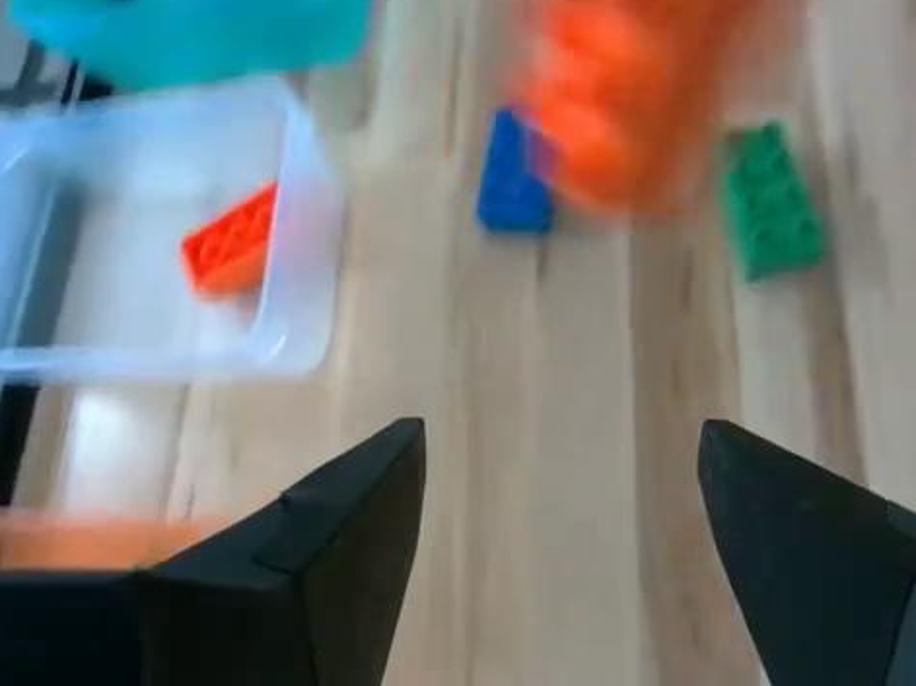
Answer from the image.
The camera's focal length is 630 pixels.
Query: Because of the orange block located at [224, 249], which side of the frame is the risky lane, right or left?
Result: Left.
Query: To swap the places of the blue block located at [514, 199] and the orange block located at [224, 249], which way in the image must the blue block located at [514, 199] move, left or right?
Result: Left.
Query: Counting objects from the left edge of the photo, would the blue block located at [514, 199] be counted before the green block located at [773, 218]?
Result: Yes.
